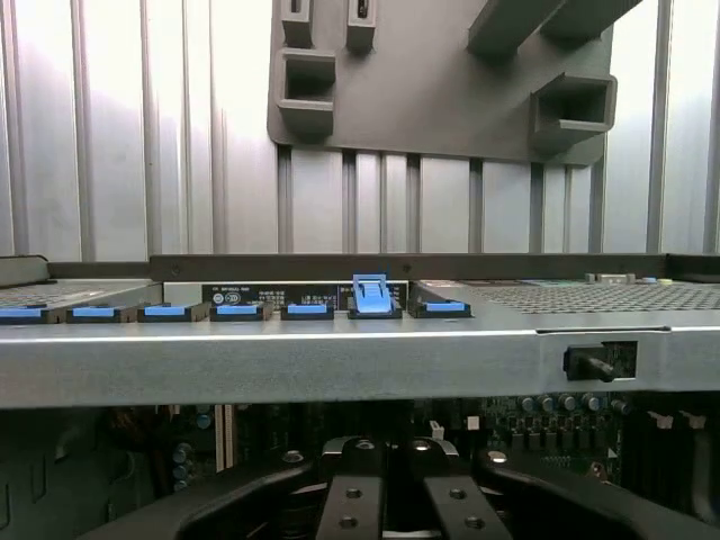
- the surface at <27, 192> distance from viewpoint: 26.1 cm
- spatial distance the surface at <698, 250> to the surface at <27, 192>: 42.1 cm
- the surface at <496, 181> camera depth: 27.8 cm
- straight-line distance the surface at <669, 279> to the surface at <118, 54>: 34.5 cm
- distance from the surface at <234, 151> to the surface at <496, 181>: 16.3 cm
